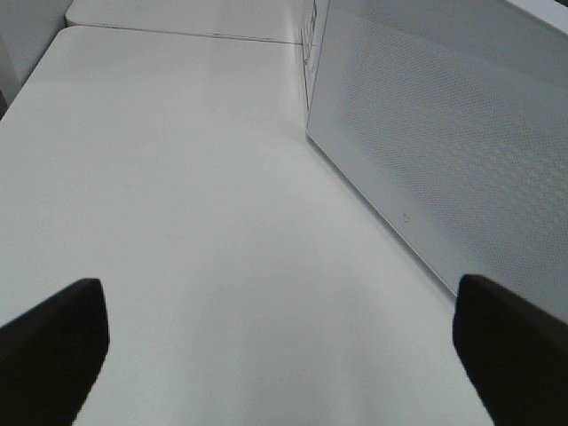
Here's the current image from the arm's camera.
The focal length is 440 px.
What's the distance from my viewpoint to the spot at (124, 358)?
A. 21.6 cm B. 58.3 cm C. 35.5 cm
C.
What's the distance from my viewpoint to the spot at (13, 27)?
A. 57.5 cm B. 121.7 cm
A.
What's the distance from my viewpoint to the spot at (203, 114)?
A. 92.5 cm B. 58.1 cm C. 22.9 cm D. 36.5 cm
B.
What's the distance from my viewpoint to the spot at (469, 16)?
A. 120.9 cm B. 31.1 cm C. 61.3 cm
B.
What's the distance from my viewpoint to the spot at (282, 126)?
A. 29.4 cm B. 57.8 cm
B.
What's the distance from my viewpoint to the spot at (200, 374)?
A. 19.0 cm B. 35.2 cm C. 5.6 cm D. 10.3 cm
B.
